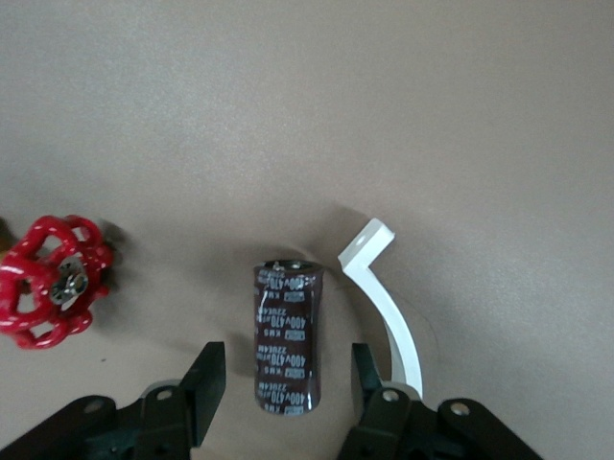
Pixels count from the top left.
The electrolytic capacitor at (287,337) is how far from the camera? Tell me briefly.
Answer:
The electrolytic capacitor at (287,337) sits about 15.2 cm away.
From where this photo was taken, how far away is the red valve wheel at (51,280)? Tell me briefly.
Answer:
Roughly 12.7 cm.
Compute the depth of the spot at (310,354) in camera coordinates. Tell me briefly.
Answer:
Close to 15.4 cm.
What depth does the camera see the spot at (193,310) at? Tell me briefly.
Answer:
Estimated at 17.4 cm.
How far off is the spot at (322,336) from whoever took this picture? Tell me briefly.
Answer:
Roughly 18.0 cm.
